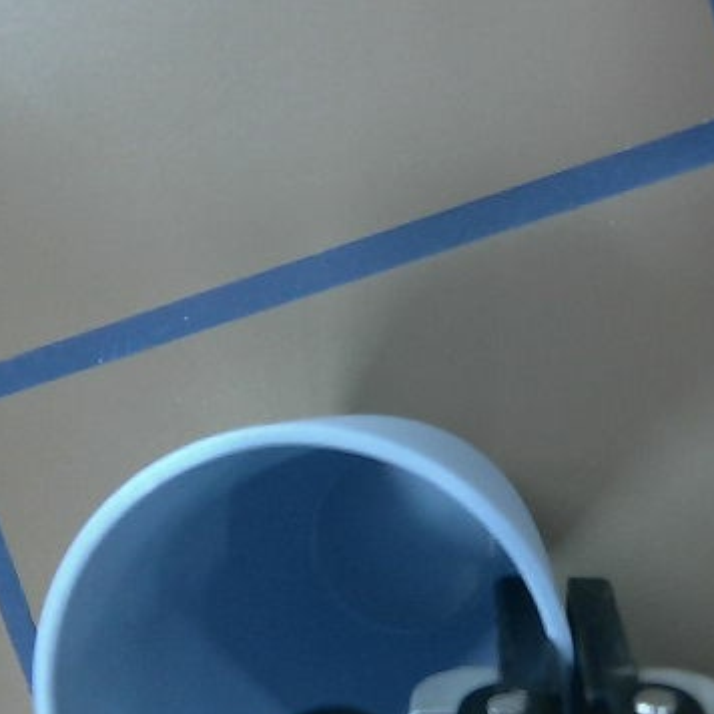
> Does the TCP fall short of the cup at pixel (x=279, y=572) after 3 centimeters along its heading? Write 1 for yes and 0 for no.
1
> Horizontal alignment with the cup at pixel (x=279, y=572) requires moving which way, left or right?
left
